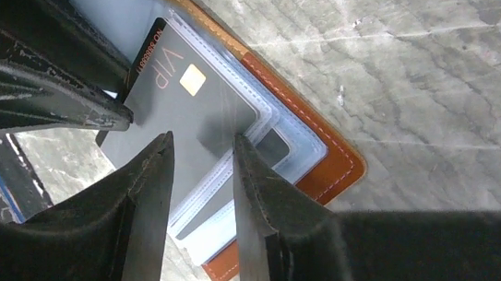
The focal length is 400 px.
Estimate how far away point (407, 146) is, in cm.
12.4
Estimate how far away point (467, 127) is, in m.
0.112
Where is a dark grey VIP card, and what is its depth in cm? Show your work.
Position in the image: (184, 99)
Endpoints: (132, 86), (215, 163)
Span in the image = √((215 − 132)² + (163 − 86)²) = 113 px
True span ≈ 4.9 cm
Distance = focal length × true span / span in the image = 400 × 4.9 / 113 = 17.3 cm
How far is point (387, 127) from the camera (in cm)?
12.5
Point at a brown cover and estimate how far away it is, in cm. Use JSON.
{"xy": [338, 170], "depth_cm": 14.0}
